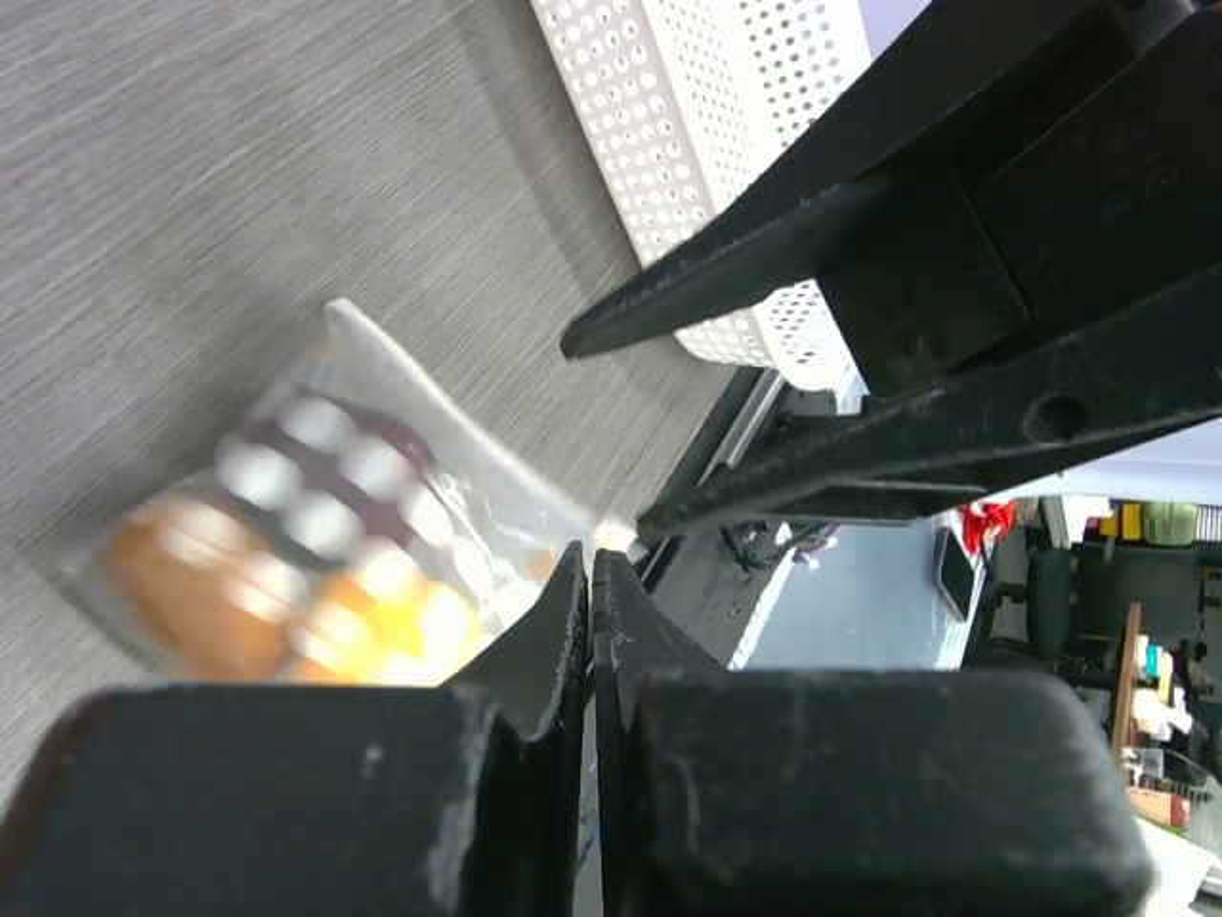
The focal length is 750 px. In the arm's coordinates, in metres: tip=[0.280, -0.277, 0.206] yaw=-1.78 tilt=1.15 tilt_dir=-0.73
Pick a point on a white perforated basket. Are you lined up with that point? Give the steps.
White perforated basket: at (690, 109)
Spot straight below the gripper: (291, 531)
Gap right in the image ≈ 0.179 m
Gap up in the image ≈ 0.196 m
Image right, in the arm's axes = (cos(yaw), sin(yaw)) = (cos(-1.78), sin(-1.78)) = (-0.208, -0.978)
Image up, in the arm's axes = (-sin(yaw), cos(yaw)) = (0.978, -0.208)
Move = gap right * image right + gap up * image up = 0.179 * (-0.208, -0.978) + 0.196 * (0.978, -0.208) = (0.154, -0.216) m
New position = tip + move = (0.280, -0.277) + (0.154, -0.216) = (0.434, -0.493) m
Length of the move = sqrt(0.154^2 + (-0.216)^2) = 0.265 m
Lined up (within 0.02 m)? 0.265 >= 0.02, so no
